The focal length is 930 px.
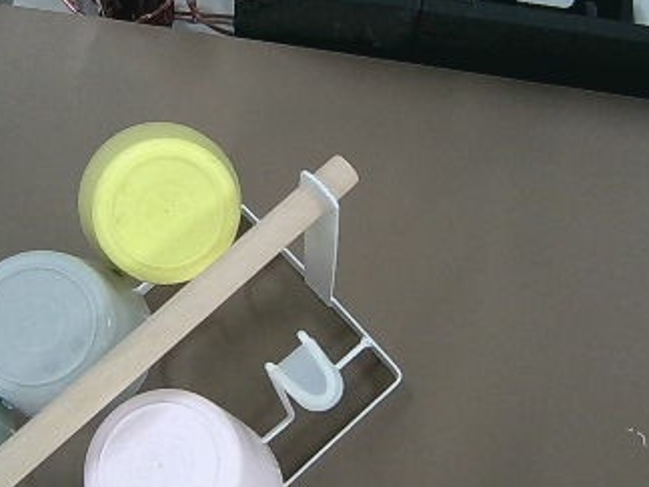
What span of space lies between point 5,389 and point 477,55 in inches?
12.98

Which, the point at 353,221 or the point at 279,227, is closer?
the point at 279,227

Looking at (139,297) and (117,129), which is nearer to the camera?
(139,297)

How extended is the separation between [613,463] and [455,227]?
0.148 metres

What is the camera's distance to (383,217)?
0.524 meters

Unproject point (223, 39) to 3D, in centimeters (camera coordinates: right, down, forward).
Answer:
(-6.0, -12.2, 55.2)

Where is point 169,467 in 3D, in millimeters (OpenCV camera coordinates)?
(-55, 79, 327)

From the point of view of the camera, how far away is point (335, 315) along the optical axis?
50.9cm

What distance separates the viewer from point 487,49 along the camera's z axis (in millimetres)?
531

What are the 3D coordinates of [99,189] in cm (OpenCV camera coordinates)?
(-8.6, -2.1, 35.2)

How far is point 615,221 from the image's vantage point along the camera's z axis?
528 mm

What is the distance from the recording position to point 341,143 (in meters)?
0.536

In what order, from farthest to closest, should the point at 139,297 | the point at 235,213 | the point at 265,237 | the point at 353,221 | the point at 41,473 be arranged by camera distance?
1. the point at 353,221
2. the point at 41,473
3. the point at 139,297
4. the point at 235,213
5. the point at 265,237

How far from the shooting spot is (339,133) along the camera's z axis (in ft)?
1.765

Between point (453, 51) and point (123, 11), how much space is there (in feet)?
0.702

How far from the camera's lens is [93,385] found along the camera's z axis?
12.65 inches

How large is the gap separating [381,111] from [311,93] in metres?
0.042

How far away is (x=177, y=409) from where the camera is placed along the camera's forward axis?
1.095ft

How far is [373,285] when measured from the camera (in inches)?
20.21

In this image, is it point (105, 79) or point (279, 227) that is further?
point (105, 79)

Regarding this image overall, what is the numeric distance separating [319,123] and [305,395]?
23.6cm

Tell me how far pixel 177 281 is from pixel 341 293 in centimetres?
16.4

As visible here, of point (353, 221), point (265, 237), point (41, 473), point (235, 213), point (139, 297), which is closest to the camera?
point (265, 237)
